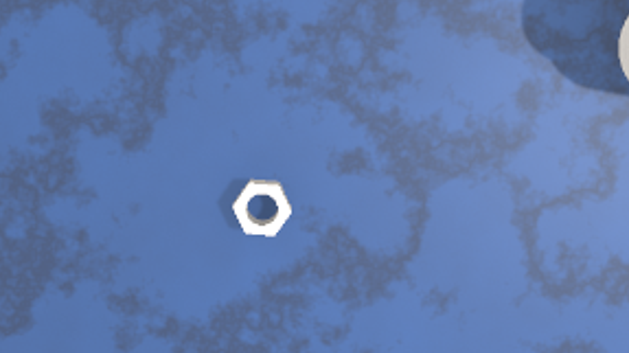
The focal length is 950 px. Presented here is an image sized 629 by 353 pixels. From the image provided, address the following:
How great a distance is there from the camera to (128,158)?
364 millimetres

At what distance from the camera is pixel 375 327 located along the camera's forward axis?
1.237 feet

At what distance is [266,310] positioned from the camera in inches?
14.76

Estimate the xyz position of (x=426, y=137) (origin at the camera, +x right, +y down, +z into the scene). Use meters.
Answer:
(0.043, -0.015, 0.366)

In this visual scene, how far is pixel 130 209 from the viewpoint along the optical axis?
0.367m

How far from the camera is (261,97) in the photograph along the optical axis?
362 mm

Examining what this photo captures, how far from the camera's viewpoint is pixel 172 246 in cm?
37.0

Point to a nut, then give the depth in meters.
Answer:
[261,224], 0.361 meters

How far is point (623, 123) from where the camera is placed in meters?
0.367

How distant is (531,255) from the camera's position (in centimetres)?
37.4
